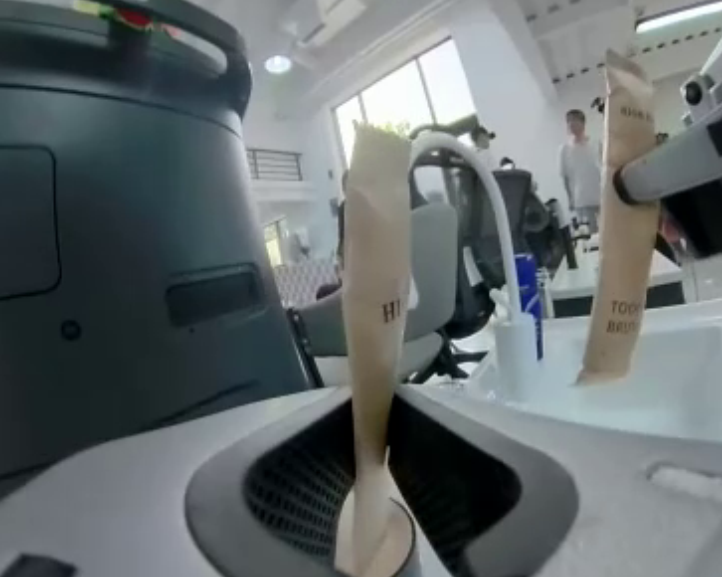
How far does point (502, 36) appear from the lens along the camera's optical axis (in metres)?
3.551

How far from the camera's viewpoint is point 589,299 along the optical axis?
0.840 meters

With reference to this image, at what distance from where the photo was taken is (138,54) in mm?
221

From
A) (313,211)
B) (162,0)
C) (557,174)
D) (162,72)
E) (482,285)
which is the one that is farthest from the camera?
(313,211)

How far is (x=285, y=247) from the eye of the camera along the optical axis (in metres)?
6.789

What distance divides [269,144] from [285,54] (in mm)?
2030

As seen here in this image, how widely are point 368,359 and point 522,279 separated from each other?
458 millimetres

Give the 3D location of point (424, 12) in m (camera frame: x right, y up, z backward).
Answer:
(1.056, 4.582, -3.662)

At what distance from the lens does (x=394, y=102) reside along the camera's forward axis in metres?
5.392

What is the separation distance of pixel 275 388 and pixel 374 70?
6.730m

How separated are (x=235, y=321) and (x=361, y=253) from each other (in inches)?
11.50

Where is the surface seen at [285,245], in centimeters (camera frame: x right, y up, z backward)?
(-175.2, 95.8, -678.8)

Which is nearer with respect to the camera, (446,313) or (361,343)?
(361,343)

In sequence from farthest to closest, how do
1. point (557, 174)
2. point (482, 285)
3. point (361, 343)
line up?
point (557, 174) > point (482, 285) > point (361, 343)

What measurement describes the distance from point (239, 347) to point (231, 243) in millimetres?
118

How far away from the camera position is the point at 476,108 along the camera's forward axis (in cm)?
434.0

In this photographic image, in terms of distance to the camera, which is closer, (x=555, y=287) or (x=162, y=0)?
(x=162, y=0)

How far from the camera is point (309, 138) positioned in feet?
21.679

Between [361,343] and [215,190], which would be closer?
[361,343]

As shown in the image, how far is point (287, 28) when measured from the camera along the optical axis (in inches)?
170.22

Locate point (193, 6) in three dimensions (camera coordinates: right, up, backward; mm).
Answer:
(-187, 290, -211)

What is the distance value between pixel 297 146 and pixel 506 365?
7478 mm

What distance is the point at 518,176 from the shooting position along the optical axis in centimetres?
153.9
